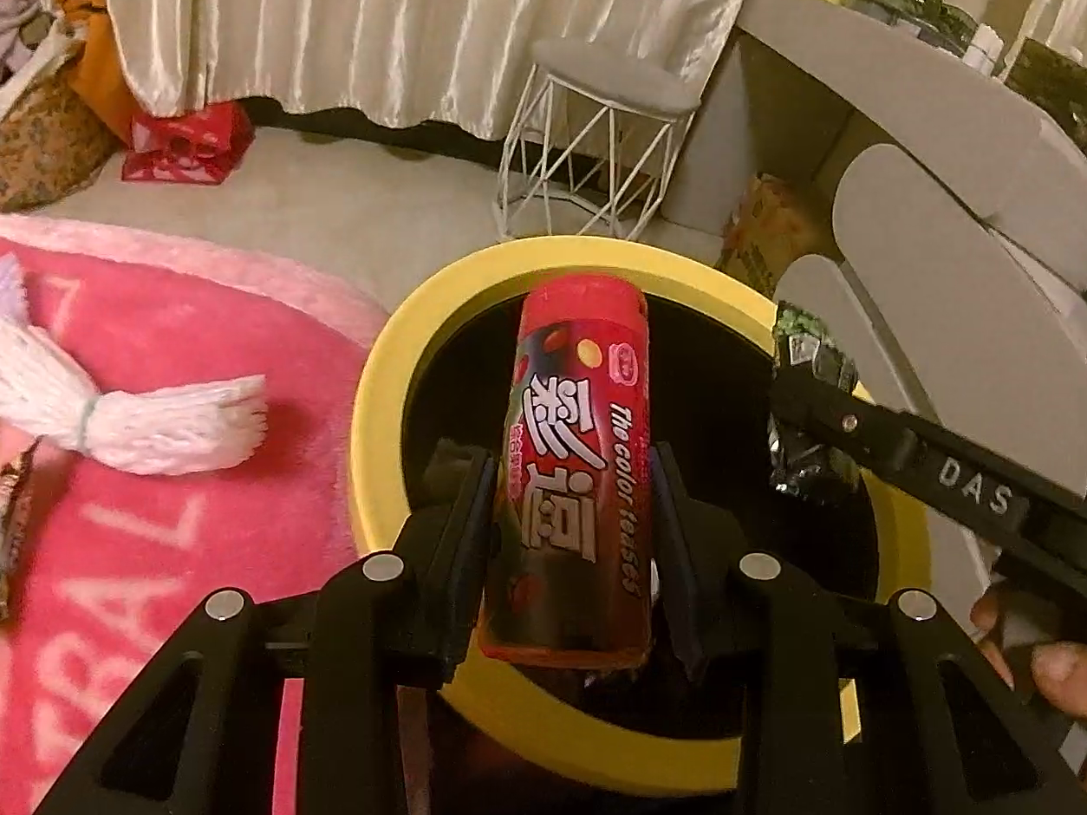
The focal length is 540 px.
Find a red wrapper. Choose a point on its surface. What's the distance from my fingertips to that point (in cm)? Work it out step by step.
Where the fingertips would meet: at (563, 480), depth ≈ 13.1 cm
Red wrapper: at (567, 597), depth ≈ 9.1 cm
Forward = object depth - fingertip depth = 9.1 - 13.1 = -4.0 cm
Right of the fingertips ≈ 0.1 cm
Down from the fingertips ≈ 1.3 cm
Distance = sqrt(forward^2 + right^2 + down^2) = sqrt((-4.0)^2 + 0.1^2 + 1.3^2) = 4.2 cm
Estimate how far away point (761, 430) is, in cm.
29.0
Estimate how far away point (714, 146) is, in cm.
129.2
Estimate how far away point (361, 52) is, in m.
1.056
